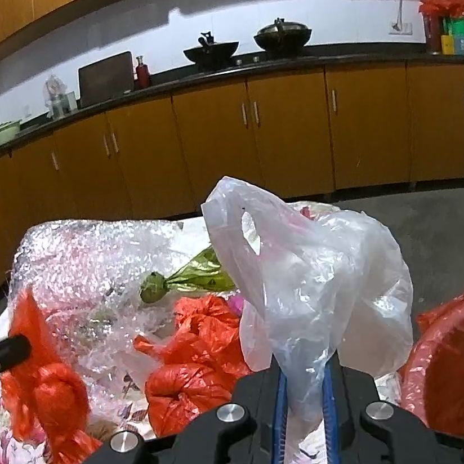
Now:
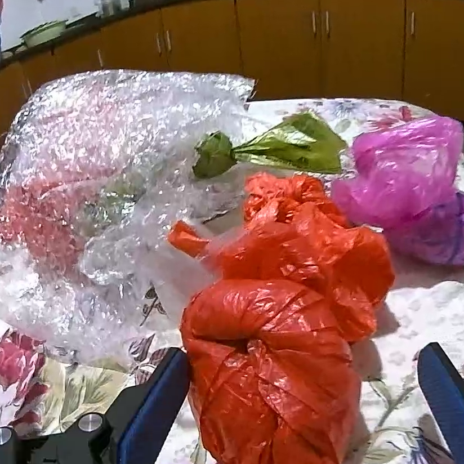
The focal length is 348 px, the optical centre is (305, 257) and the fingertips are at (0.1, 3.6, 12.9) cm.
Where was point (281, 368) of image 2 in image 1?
[194, 404]
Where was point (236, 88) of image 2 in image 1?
[164, 232]
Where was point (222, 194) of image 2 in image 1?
[161, 314]
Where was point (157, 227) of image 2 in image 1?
[126, 339]
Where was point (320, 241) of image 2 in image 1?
[212, 340]
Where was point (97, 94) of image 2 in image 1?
[70, 242]
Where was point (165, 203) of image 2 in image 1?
[128, 325]
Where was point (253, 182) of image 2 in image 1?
[178, 305]
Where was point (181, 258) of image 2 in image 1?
[141, 356]
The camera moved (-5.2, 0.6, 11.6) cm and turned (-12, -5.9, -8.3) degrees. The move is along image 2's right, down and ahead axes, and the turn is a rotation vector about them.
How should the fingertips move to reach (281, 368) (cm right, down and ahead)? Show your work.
Match in image 1: (194, 404)
Lens distortion: too large to triangulate
Depth ≈ 10.1 cm
Right of the camera = (x - centre x) × depth / focal length = (281 - 305) × 10.1 / 348 = -0.7 cm
Down from the camera = (y - centre y) × depth / focal length = (368 - 257) × 10.1 / 348 = 3.2 cm
Offset = (right, down, depth) - fingertips = (-0.7, 3.2, 10.1) - (0.1, 3.6, 12.9) = (-0.8, -0.4, -2.8) cm
Between the fingers? maybe
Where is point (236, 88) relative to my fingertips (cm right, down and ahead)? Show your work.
Match in image 1: (164, 232)
Lens distortion: too large to triangulate
Depth ≈ 22.4 cm
Right of the camera ≈ -4.9 cm
Down from the camera ≈ -12.0 cm
Offset = (right, down, depth) - fingertips = (-4.9, -12.0, 22.4) - (0.1, 3.6, 12.9) = (-5.0, -15.6, 9.5) cm
Between the fingers? no
